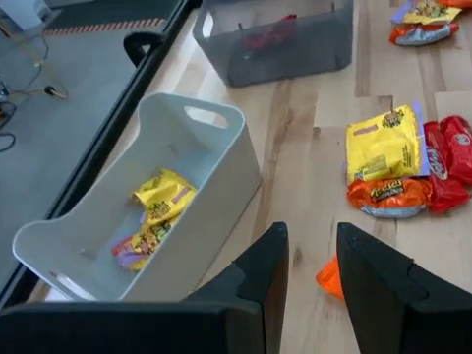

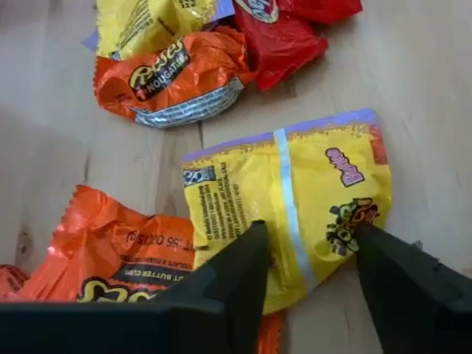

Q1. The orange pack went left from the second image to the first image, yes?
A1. no

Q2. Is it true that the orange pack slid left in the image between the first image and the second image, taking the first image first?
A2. yes

